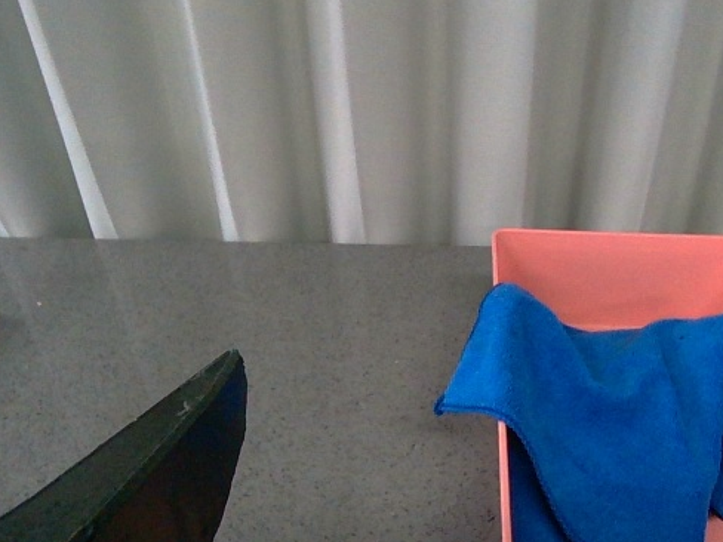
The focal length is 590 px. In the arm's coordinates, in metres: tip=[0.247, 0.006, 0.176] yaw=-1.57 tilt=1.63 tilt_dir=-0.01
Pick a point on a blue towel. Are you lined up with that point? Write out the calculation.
Blue towel: pixel (611, 431)
Going straight down, the gripper lands: below the image
Offset right in the image ≈ 0.105 m
Offset up in the image ≈ 0.210 m
Image right, in the arm's axes = (cos(yaw), sin(yaw)) = (cos(-1.57), sin(-1.57)) = (0.001, -1.000)
Image up, in the arm's axes = (-sin(yaw), cos(yaw)) = (1.000, 0.001)
Move = offset right × image right + offset up × image up = 0.105 × (0.001, -1.000) + 0.210 × (1.000, 0.001) = (0.210, -0.105) m
New position = tip + move = (0.247, 0.006) + (0.210, -0.105) = (0.457, -0.099) m
Distance to move = √(0.210² + (-0.105)²) = 0.235 m
Lined up (within 0.02 m)? 0.235 ≥ 0.02, so no
